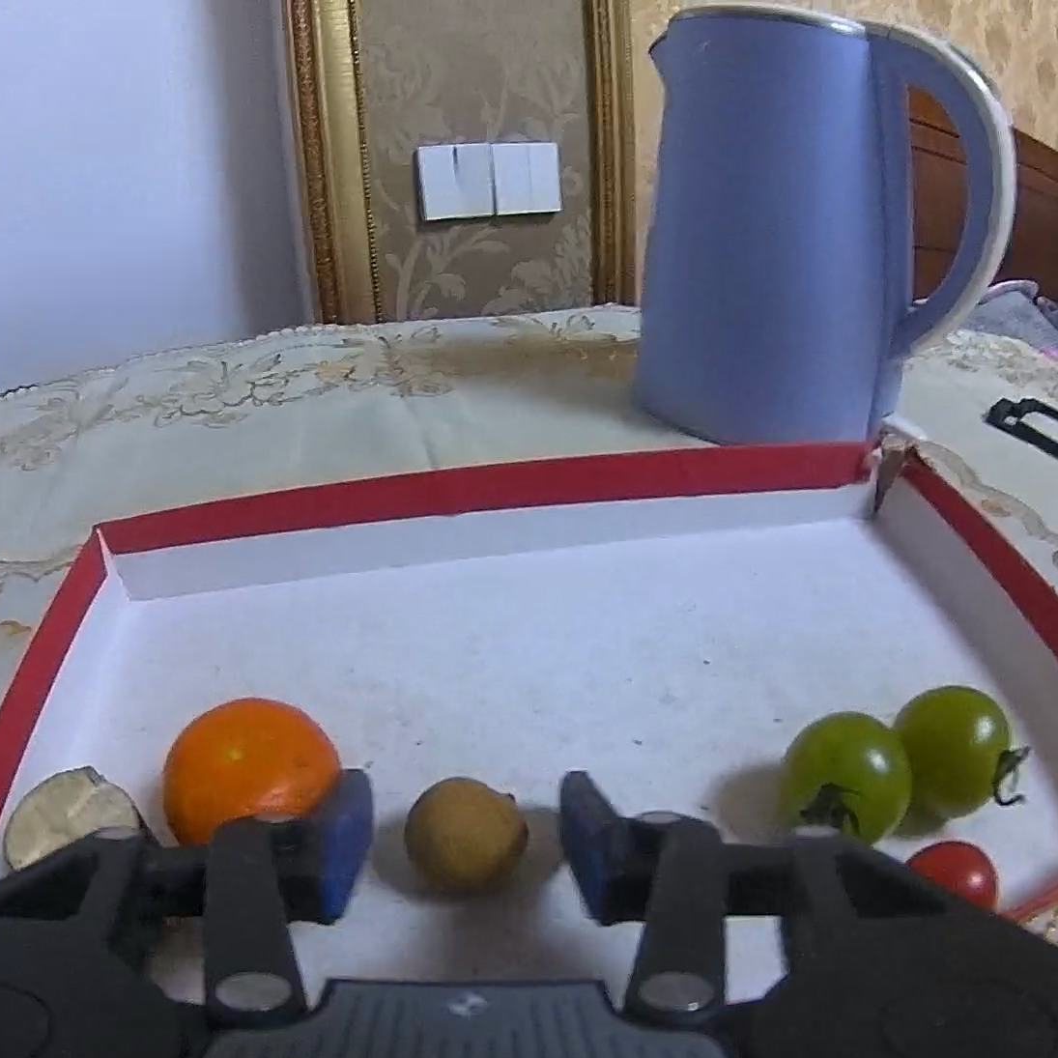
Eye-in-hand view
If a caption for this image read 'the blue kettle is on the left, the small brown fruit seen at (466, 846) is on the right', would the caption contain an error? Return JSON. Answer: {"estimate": "yes"}
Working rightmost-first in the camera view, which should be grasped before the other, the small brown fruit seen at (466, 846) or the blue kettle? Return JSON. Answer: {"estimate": "the blue kettle"}
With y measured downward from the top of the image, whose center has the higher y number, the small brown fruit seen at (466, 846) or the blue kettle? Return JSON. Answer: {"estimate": "the small brown fruit"}
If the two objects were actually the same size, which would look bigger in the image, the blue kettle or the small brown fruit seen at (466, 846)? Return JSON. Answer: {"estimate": "the small brown fruit"}
